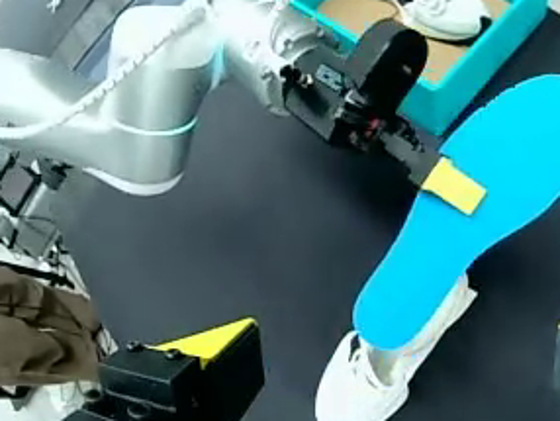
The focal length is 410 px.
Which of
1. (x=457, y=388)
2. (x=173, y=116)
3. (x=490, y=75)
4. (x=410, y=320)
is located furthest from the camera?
(x=490, y=75)

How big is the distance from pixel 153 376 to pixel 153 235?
2.257 feet

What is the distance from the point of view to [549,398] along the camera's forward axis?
41.9 cm

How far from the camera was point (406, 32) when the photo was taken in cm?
28.3

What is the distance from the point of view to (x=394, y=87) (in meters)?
0.31

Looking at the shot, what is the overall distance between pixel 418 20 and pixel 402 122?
376mm

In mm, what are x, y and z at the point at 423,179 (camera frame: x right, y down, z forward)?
(99, -21, 270)

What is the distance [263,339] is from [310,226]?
0.19 m

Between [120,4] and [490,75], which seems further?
[120,4]

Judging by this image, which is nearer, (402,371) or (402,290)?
(402,290)

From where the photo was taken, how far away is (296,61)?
33.5cm

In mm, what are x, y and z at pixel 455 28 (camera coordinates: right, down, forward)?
(256, -282, 545)

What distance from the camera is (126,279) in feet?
2.47

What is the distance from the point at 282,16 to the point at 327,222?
0.33 m

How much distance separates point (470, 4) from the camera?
20.73 inches

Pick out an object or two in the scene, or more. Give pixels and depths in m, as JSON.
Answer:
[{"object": "insole", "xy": [484, 212], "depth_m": 0.260}, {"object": "shoe", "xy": [376, 382], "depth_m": 0.374}]

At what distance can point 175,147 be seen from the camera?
0.38 metres

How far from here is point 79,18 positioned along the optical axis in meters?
1.13
